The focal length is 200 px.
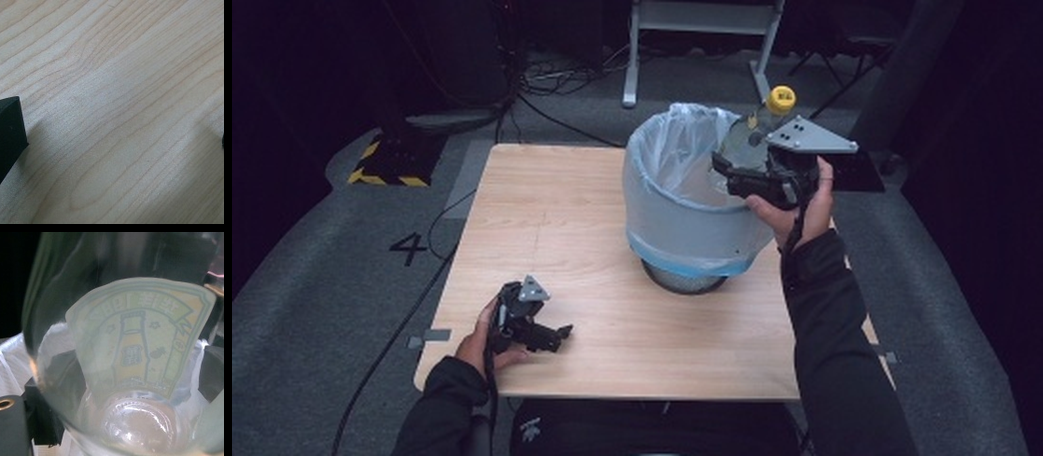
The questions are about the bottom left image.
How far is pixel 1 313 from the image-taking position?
4.808 feet

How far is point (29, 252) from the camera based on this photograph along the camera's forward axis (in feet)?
4.387

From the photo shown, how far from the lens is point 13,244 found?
4.138ft

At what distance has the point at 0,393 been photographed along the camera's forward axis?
174mm

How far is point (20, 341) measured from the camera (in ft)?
0.661
